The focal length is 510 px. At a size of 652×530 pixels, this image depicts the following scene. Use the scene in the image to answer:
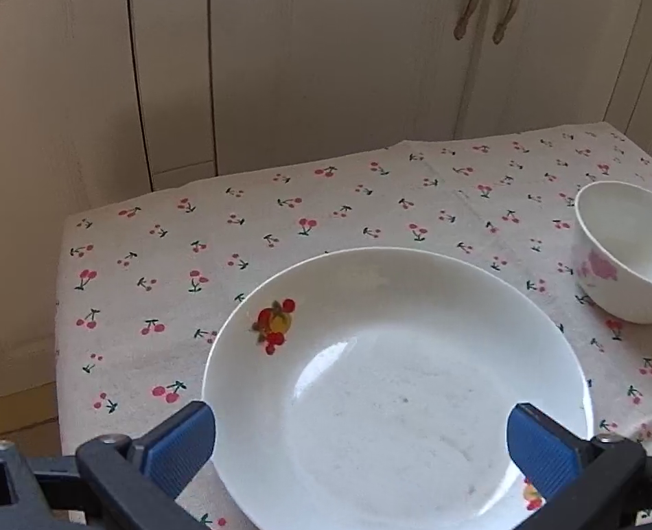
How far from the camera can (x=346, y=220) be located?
34.8 centimetres

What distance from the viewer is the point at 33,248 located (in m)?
0.583

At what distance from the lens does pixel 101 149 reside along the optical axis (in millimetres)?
547

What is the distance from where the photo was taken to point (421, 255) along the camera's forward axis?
276 mm

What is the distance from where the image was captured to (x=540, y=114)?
0.798 metres

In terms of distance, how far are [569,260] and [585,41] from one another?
0.602 metres

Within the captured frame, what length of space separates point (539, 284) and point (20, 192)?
0.557 meters

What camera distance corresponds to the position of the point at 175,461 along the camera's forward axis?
0.114m

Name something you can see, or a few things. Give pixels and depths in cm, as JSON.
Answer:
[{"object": "clean fruit-printed white plate", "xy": [395, 376], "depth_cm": 25.7}]

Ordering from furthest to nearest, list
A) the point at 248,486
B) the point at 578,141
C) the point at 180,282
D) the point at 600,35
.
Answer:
the point at 600,35
the point at 578,141
the point at 180,282
the point at 248,486

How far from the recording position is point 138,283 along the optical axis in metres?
0.295

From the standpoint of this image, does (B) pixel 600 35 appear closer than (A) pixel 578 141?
No

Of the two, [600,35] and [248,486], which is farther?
[600,35]

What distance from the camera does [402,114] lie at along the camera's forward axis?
0.697m

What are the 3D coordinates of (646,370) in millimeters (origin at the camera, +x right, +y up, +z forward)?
(192, -62, 260)

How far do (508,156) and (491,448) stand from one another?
282 mm

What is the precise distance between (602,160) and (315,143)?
1.210 feet

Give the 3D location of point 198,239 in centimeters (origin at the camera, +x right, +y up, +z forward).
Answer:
(-8.2, 1.6, 32.4)
